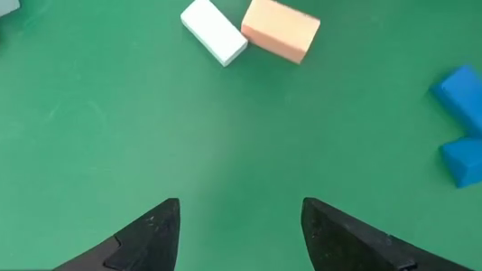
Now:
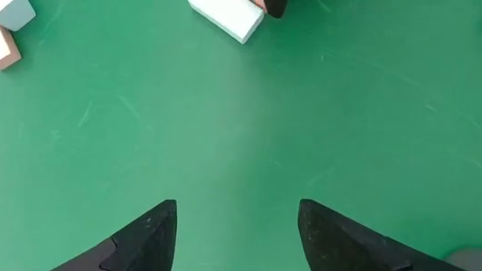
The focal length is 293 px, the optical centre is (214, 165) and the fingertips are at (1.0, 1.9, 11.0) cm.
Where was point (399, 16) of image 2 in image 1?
[361, 70]
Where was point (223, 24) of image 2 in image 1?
[209, 45]
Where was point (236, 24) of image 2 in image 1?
[220, 48]
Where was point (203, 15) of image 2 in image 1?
[193, 34]
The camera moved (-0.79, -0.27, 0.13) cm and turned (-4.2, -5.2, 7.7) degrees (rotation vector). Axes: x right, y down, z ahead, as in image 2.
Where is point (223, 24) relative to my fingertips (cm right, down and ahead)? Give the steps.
Same point in image 1: (209, 45)
Lens distortion: small
With the camera's turn undone = (209, 45) rotated by (4.2, 5.2, -7.7) degrees = (218, 19)
Disparity in x = 218 - 223 = -5 px, too small to triangulate
Depth by eye: about 25.3 cm
Right of the camera = (x - centre x) * depth / focal length = (223 - 214) * 25.3 / 293 = 0.8 cm
Down from the camera = (y - centre y) * depth / focal length = (24 - 165) * 25.3 / 293 = -12.2 cm
From the fingertips = (right, down, depth) - fingertips = (0.8, -12.2, 25.3) - (1.0, 1.9, 11.0) = (-0.2, -14.1, 14.3) cm
Between the fingers? no
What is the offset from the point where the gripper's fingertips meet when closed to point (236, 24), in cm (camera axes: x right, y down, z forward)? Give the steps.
Same point in image 1: (220, 48)
Lens distortion: small
With the camera's turn undone = (220, 48) rotated by (4.2, 5.2, -7.7) degrees = (229, 20)
Disparity in x = 229 - 236 = -7 px, too small to triangulate
Depth by eye: about 25.0 cm
Right of the camera = (x - centre x) * depth / focal length = (236 - 214) * 25.0 / 293 = 1.9 cm
Down from the camera = (y - centre y) * depth / focal length = (24 - 165) * 25.0 / 293 = -12.0 cm
From the fingertips = (right, down, depth) - fingertips = (1.9, -12.0, 25.0) - (1.0, 1.9, 11.0) = (0.9, -13.9, 14.0) cm
Between the fingers? no
